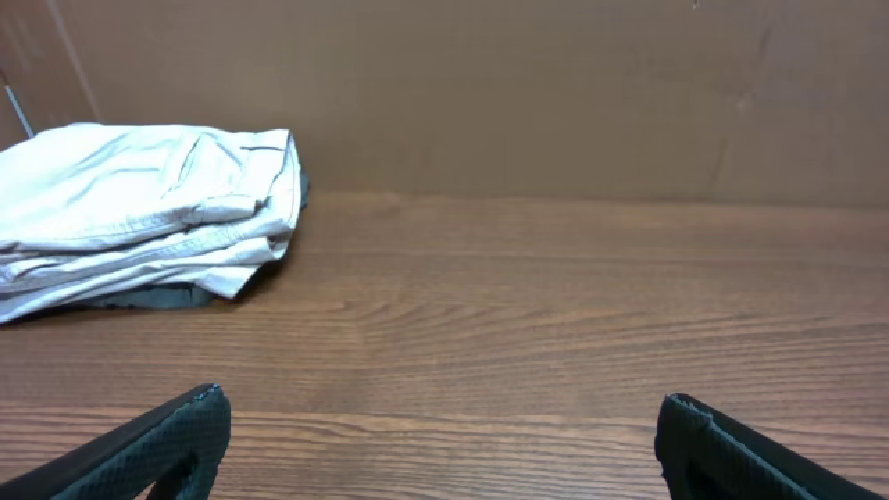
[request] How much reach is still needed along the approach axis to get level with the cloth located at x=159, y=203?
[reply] 29.2 cm.
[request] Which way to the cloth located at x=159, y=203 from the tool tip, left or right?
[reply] Left.
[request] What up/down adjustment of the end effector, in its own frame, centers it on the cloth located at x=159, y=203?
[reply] Down: 6.0 cm.
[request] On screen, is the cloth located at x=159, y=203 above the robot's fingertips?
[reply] Yes.
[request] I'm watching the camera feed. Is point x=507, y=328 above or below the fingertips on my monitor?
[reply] Above.
